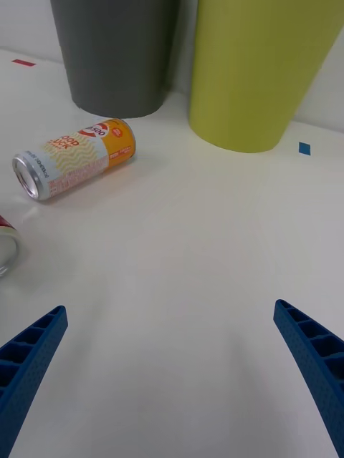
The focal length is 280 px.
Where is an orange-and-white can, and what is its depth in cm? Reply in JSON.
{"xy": [75, 156], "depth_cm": 29.6}
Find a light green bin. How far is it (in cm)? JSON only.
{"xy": [261, 67], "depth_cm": 33.7}
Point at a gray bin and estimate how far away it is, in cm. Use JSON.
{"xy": [118, 54], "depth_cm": 38.5}
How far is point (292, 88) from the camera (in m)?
0.363
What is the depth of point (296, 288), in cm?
27.0
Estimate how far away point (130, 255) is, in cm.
27.3
